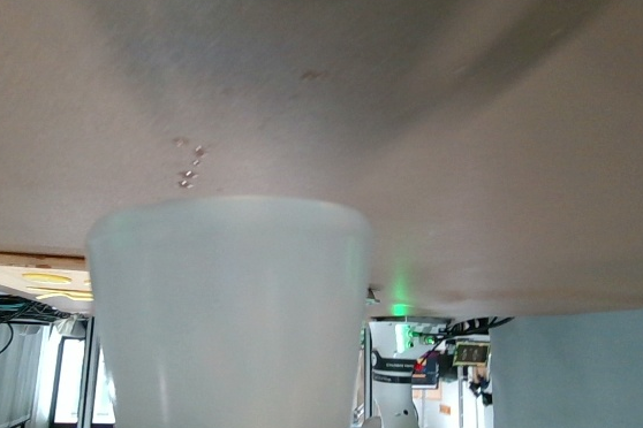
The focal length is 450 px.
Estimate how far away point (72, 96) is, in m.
0.175
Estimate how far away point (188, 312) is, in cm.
10.0
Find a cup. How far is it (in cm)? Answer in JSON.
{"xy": [229, 298], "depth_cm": 10.1}
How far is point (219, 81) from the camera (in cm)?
16.2
